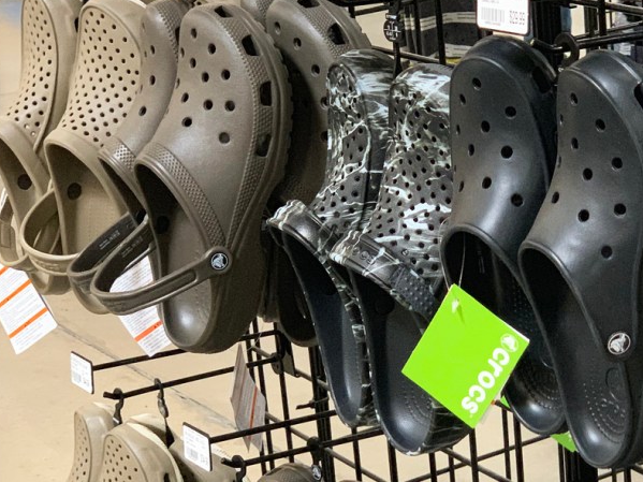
What depth would a depth sensor at the camera report for the paper hang tag near 465,356, in m?

1.38

For this image, determine the depth of pixel 306,210. I need it in m.

1.53

In three-dimensional space, how far apart are the paper hang tag near 465,356 and pixel 306,210, in m?

0.22

distance from camera to pixel 111,113, in m?

1.76

What distance separates pixel 111,113 from pixel 525,190, in m?

0.54

What is the distance between the camera and pixel 525,190, in m?

1.35

